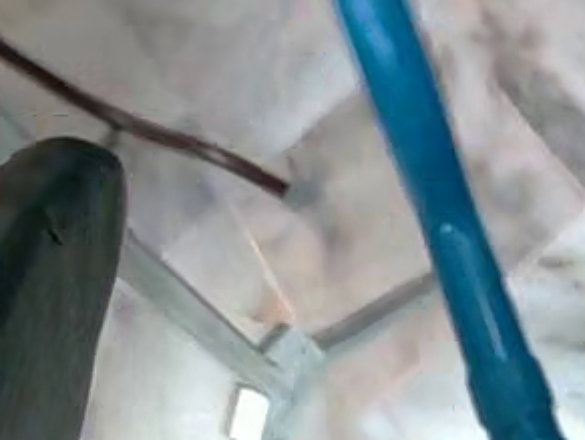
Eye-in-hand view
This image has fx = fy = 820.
Tell me if the blue bar @ (427, 217) is beyond 0.13m from the camera.
no
From this vantage point, how far off is the spot at pixel (15, 133) (m)?
0.338m
Tell me how far into the scene the spot at pixel (342, 179) sits, measured from the camera. I need it in m.
0.949m
Range to the spot at pixel (553, 41) (m)?
0.929m
Which object lies further away from the lens, the spot at pixel (252, 392) or the spot at pixel (352, 191)?
the spot at pixel (352, 191)
How far away does the spot at pixel (376, 368) sit from the point where this was shot (m)?
0.849m
